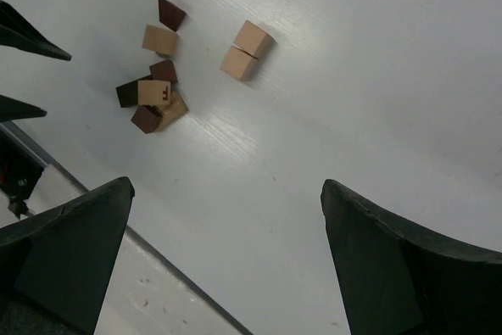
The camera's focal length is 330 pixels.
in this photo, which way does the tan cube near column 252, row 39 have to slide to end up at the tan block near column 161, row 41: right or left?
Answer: left
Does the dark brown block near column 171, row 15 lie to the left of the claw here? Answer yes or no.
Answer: yes
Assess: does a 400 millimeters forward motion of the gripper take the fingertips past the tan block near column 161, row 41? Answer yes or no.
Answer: yes
